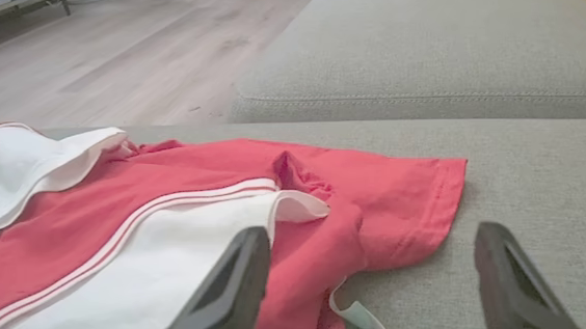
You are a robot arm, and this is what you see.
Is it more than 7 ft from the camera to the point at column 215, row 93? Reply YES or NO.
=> NO
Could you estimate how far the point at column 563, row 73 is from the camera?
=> 1.9 ft
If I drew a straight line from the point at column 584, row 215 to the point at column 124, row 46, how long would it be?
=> 7.6 ft
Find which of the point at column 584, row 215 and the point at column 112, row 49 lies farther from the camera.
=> The point at column 112, row 49
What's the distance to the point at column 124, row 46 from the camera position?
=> 7.7 ft
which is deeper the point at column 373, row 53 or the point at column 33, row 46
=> The point at column 33, row 46
